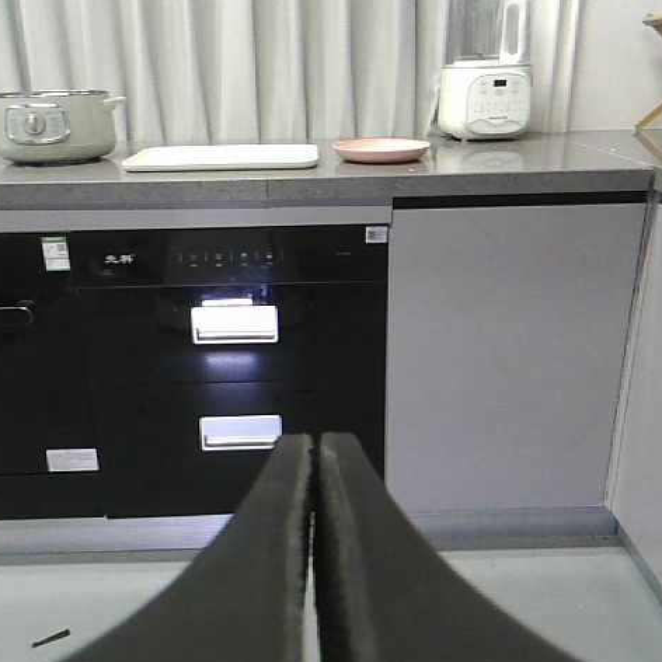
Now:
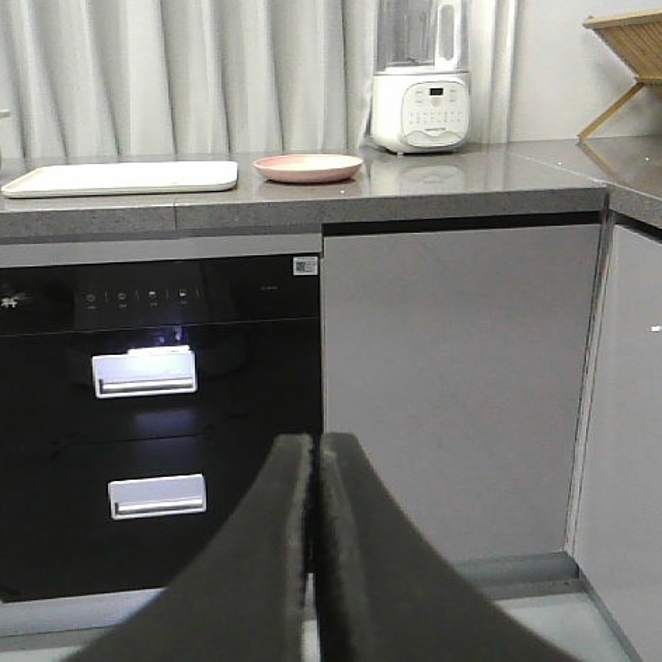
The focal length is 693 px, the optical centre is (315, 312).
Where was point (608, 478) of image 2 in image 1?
[646, 439]
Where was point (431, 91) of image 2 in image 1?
[495, 83]
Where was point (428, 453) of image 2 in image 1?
[479, 405]
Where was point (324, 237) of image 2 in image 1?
[394, 210]
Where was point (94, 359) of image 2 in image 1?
[193, 310]
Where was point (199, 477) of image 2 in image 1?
[276, 418]
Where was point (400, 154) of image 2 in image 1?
[464, 141]
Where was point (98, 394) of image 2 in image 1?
[195, 341]
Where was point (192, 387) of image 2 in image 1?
[274, 338]
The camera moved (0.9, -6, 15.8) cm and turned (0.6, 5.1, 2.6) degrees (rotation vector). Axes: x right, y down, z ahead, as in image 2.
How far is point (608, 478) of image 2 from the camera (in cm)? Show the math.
Match in image 1: (646, 439)
Lens distortion: small
Corrected for the turn = (646, 439) rotated by (-0.6, -5.1, -2.6) degrees = (579, 428)
Shift in y = 428 − 478 = -50 px
Pixels from centre = 428 − 312 = 116 px
Depth = (focal length × move down − pixels from centre × move ahead) ÷ shift = (693 × (-6) − 116 × 15.8) ÷ (-50) = (-4158 − 1832.8) ÷ (-50) = -5990.8 ÷ (-50) = 119.8 cm
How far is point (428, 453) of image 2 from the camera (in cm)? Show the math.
Match in image 1: (479, 405)
Lens distortion: small
Corrected for the turn = (479, 405) rotated by (-0.6, -5.1, -2.6) degrees = (419, 405)
Shift in y = 405 − 453 = -48 px
Pixels from centre = 405 − 312 = 93 px
Depth = (focal length × move down − pixels from centre × move ahead) ÷ shift = (693 × (-6) − 93 × 15.8) ÷ (-48) = (-4158 − 1469.4) ÷ (-48) = -5627.4 ÷ (-48) = 117.2 cm
